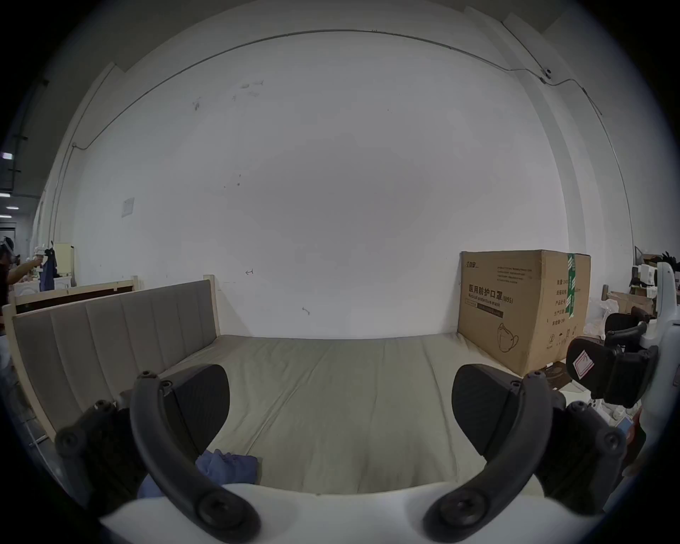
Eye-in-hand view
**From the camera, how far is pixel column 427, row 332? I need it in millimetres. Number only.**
1103

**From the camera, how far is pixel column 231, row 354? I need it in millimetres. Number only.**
845

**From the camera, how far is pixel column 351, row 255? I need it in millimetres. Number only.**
1080

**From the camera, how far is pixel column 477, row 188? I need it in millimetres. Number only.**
1031

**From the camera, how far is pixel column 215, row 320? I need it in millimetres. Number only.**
1060

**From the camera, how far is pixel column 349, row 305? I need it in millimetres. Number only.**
1096

